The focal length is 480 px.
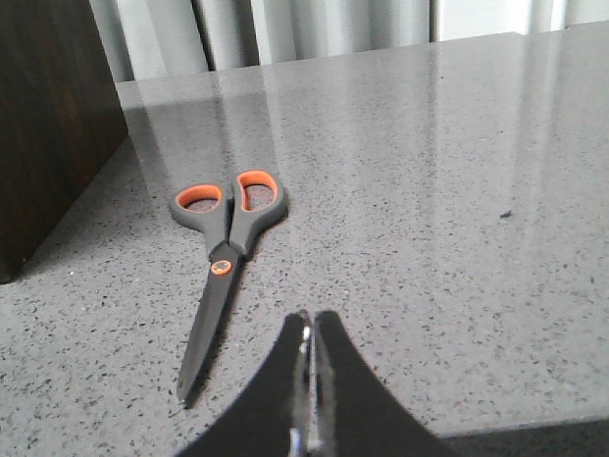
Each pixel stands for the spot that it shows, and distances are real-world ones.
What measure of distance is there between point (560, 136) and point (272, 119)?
0.864ft

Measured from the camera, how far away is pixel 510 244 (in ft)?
0.839

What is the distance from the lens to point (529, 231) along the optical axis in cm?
26.5

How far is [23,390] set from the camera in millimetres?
209

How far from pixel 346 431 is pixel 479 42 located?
708mm

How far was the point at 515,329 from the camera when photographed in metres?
0.205

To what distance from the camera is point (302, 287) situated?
0.246 metres

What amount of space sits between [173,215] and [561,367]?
0.776ft

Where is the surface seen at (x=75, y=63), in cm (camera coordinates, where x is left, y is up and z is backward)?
(17.9, 12.9, -37.7)

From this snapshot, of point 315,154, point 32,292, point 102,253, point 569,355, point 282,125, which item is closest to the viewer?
point 569,355

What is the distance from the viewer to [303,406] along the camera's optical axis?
0.079 meters

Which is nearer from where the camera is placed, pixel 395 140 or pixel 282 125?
pixel 395 140

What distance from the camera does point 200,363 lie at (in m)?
0.201

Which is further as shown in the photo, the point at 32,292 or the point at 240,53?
the point at 240,53

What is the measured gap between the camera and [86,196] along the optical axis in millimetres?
370

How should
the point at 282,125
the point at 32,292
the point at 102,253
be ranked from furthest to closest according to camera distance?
the point at 282,125, the point at 102,253, the point at 32,292

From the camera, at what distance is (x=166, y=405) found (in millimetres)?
192

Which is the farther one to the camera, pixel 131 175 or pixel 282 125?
pixel 282 125

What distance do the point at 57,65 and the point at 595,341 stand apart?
37.0cm

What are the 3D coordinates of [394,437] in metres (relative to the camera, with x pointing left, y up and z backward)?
(-0.012, -0.028, -0.066)

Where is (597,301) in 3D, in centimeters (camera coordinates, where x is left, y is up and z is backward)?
(-12.9, -3.2, -21.3)

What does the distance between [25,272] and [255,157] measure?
19.0 centimetres

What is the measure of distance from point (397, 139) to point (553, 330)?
234 millimetres
